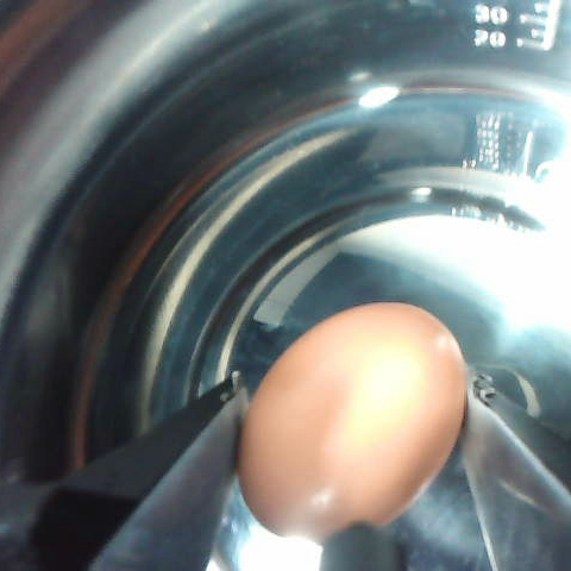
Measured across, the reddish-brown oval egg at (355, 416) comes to 6 cm.
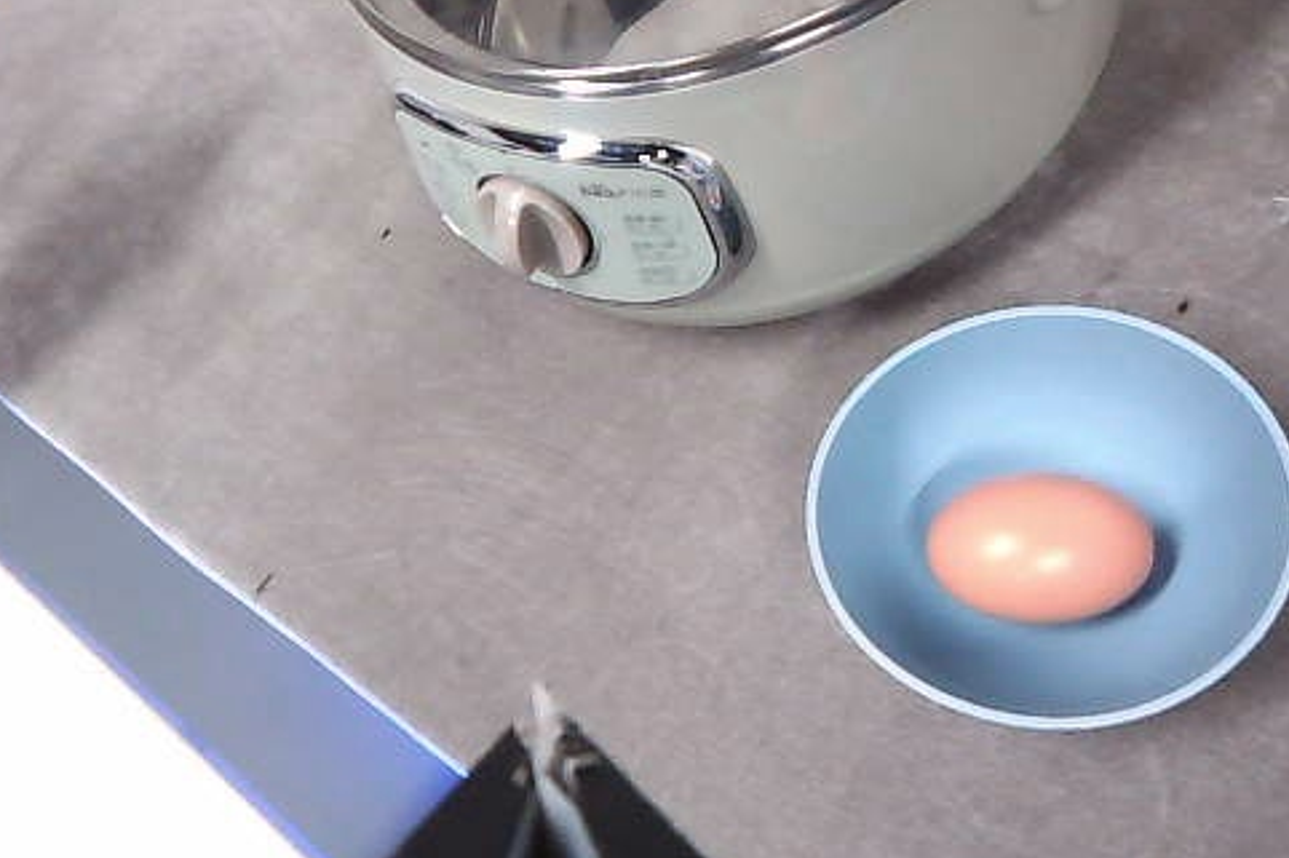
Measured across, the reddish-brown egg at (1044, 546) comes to 4 cm.
